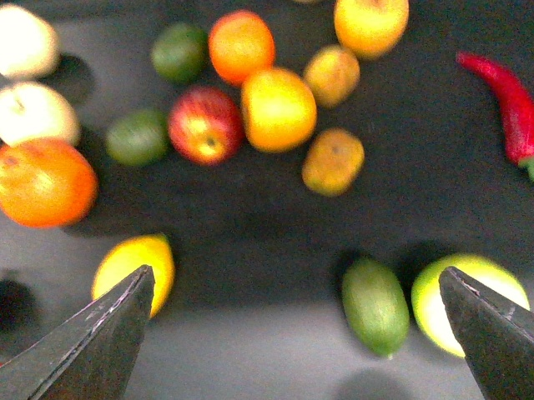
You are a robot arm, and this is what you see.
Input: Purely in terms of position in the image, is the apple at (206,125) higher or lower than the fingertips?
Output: higher
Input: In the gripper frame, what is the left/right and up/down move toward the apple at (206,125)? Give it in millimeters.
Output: left: 65 millimeters / down: 21 millimeters
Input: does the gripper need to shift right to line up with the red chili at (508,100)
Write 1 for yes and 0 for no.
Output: 1
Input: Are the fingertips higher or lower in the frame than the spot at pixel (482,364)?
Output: higher
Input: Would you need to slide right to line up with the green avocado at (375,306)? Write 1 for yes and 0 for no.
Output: 1
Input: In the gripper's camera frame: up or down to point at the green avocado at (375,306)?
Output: down
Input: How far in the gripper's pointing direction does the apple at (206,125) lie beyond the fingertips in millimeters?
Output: 226 millimeters
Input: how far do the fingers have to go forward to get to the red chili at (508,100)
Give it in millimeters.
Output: 268 millimeters
